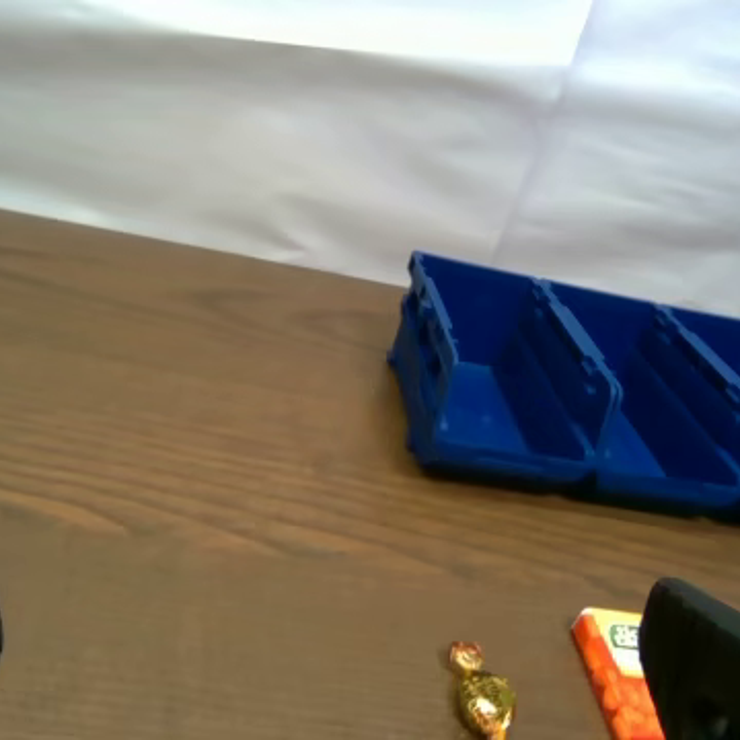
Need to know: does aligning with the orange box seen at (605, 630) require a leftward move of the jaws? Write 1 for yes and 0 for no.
0
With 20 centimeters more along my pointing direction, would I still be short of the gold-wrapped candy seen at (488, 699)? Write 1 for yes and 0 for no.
0
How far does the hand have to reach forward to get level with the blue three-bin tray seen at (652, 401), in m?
0.35 meters forward.
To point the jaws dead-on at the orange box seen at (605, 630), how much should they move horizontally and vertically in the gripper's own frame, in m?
To line the gripper up with the orange box seen at (605, 630) in its own frame, it should move 0.13 meters to the right and 0.17 meters down.
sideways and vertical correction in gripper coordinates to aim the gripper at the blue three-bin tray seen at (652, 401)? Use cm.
You'd move 22 centimeters to the right and 15 centimeters down.
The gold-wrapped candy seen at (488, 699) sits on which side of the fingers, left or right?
That's right.
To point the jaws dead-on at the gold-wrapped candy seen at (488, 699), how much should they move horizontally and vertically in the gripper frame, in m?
In the tool frame, pointing the fingers straight at the gold-wrapped candy seen at (488, 699) calls for a shift of 0.07 meters to the right and 0.16 meters down.
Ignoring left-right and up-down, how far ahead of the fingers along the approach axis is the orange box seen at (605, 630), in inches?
Roughly 6 inches.
